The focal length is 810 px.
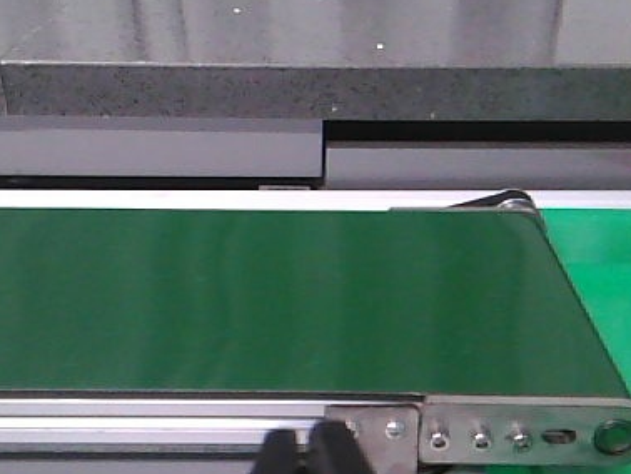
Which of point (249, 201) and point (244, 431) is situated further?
point (249, 201)

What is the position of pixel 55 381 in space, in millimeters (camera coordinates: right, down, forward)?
(-95, 53, 297)

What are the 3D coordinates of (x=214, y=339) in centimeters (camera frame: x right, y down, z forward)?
(-4.0, 4.0, 31.9)

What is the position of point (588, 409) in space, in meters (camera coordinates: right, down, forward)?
(0.094, 0.060, 0.282)

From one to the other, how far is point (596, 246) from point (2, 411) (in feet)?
1.164

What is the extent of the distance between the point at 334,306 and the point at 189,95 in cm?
28.0

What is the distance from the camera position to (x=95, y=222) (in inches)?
16.12

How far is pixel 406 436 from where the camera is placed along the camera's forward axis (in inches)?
11.39

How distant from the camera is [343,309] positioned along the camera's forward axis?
1.112 feet

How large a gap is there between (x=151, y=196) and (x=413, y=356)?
1.147ft

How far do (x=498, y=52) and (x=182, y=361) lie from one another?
380 millimetres

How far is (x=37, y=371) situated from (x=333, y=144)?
347 millimetres

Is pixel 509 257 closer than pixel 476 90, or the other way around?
pixel 509 257

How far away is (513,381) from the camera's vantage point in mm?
294

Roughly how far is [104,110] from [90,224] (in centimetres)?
19.3

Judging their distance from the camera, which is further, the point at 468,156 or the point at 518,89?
the point at 468,156

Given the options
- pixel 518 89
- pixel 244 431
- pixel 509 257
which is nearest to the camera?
pixel 244 431

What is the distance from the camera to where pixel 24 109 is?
0.578 meters

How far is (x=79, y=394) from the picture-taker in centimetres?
29.2

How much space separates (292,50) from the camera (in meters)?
0.594

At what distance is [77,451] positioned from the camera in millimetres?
315

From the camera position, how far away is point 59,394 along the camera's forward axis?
0.292 m

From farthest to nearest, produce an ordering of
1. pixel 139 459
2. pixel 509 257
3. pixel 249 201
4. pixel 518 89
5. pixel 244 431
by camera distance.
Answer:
pixel 249 201 > pixel 518 89 > pixel 509 257 > pixel 139 459 > pixel 244 431
